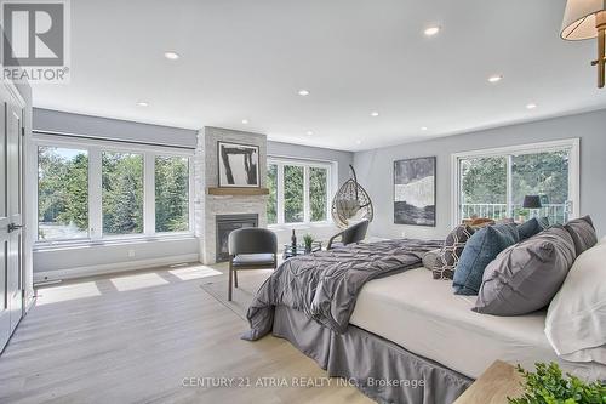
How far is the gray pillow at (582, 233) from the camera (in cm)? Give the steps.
Opposite edges: (575, 218), (588, 248)
True size ≈ 22.7 cm
Size in the image = √((588 - 575)² + (248 - 218)²) = 33 px
Focal length ≈ 300 px
Distance = focal length · true size / size in the image = 300 · 22.7 / 33 = 206.4 cm
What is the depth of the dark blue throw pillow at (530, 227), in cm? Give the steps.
Opposite edges: (518, 234), (542, 222)
True size ≈ 19.3 cm
Size in the image = √((542 - 518)² + (234 - 222)²) = 27 px
Distance = focal length · true size / size in the image = 300 · 19.3 / 27 = 214.4 cm
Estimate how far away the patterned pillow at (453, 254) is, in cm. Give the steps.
Opposite edges: (465, 224), (439, 278)
True size ≈ 42.6 cm
Size in the image = √((465 - 439)² + (278 - 224)²) = 60 px
Distance = focal length · true size / size in the image = 300 · 42.6 / 60 = 213.0 cm
